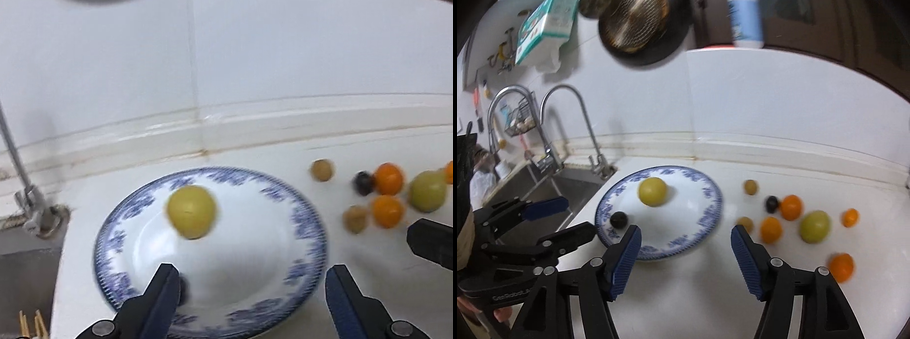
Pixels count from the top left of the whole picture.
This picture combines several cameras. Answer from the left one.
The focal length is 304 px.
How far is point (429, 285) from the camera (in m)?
0.24
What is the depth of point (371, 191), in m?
0.34
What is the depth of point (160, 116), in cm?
37.8
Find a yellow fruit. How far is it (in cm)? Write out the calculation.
Pixel: (191, 210)
Endpoints: (177, 190), (209, 232)
Size in pixels = sqrt((209 - 177)**2 + (232 - 190)**2) = 53 px
True size ~ 5.0 cm
Depth = focal length * true size / size in pixels = 304 * 5.0 / 53 = 28.7 cm
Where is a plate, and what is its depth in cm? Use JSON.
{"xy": [308, 233], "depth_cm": 28.1}
